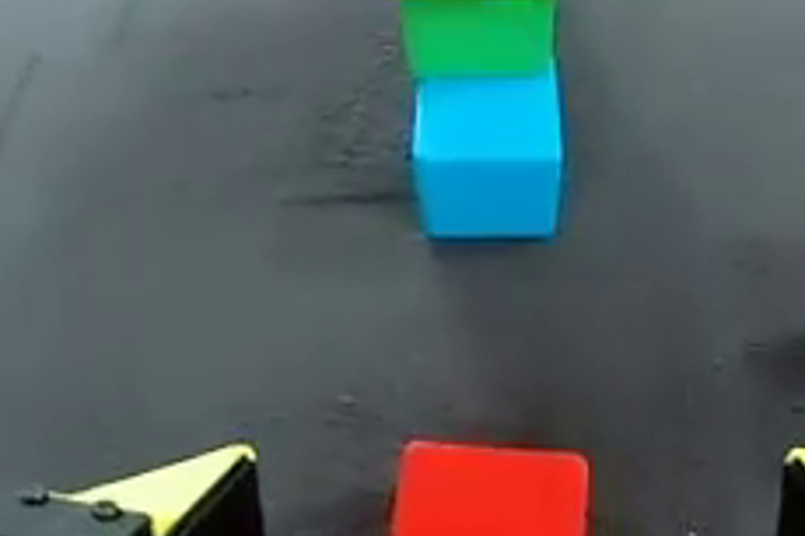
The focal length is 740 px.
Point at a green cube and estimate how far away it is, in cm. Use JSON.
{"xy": [456, 33], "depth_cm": 14.7}
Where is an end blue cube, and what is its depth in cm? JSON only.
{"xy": [488, 131], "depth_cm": 15.1}
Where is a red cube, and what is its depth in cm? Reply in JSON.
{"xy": [488, 523], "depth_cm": 10.8}
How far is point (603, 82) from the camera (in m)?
0.20
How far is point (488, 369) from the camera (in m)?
0.15
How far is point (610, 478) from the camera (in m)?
0.14
